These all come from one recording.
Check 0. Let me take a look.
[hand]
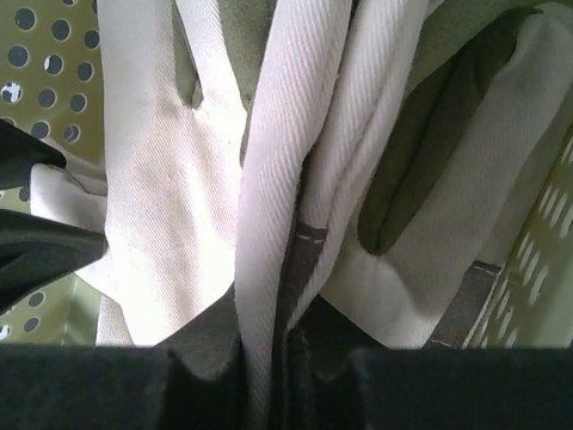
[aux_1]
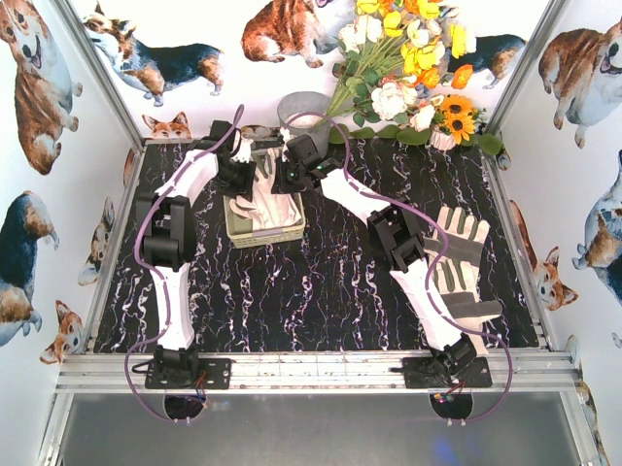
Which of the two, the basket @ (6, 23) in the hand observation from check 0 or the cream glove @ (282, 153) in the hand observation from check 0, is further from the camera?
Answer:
The basket
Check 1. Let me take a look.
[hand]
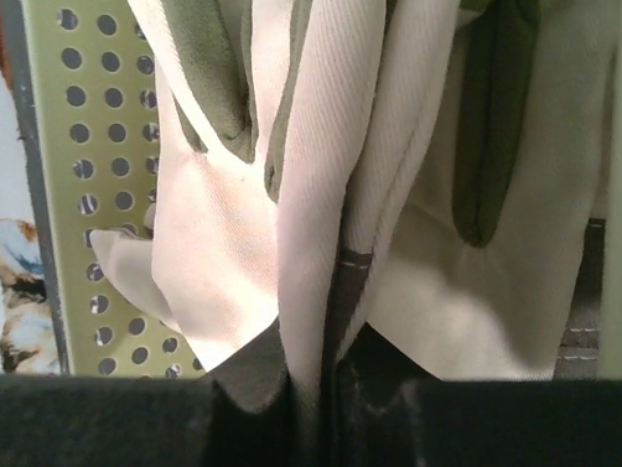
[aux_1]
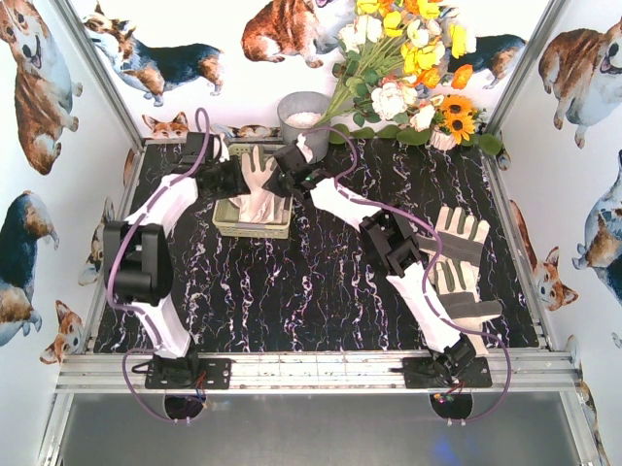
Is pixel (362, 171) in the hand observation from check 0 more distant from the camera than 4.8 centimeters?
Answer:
Yep
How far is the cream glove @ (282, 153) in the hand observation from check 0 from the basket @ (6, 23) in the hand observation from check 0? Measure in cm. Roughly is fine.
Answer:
16 centimeters
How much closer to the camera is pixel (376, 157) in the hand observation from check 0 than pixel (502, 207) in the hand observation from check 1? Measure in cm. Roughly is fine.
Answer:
5 centimeters
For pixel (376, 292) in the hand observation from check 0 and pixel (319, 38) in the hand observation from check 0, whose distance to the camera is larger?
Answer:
Pixel (376, 292) in the hand observation from check 0
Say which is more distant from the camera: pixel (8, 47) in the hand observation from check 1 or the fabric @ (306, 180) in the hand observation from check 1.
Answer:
Pixel (8, 47) in the hand observation from check 1
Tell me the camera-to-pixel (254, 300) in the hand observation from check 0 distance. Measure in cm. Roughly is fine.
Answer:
8 centimeters
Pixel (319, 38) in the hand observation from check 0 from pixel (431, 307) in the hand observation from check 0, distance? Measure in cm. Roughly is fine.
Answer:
9 centimeters
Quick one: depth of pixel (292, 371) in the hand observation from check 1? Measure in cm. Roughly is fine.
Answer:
8 centimeters
